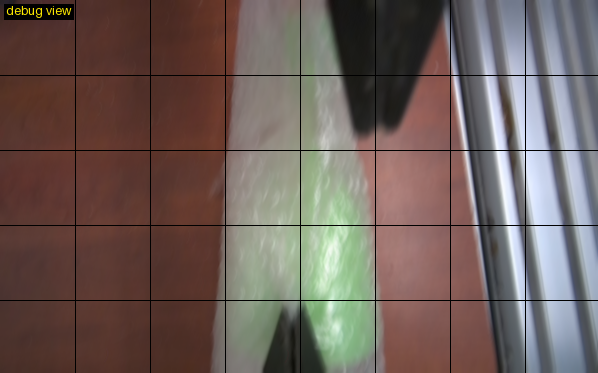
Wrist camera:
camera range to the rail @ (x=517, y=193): 0.165 m
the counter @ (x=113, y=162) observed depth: 0.191 m
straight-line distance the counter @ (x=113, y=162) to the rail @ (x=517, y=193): 0.346 m
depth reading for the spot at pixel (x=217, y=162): 0.182 m
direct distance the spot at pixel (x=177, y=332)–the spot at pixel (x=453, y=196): 0.249 m
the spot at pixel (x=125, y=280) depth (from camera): 0.182 m
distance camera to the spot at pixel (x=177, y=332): 0.175 m
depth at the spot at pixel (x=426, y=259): 0.164 m
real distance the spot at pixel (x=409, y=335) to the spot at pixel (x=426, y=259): 0.055 m
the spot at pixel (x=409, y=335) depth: 0.160 m
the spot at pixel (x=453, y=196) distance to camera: 0.165 m
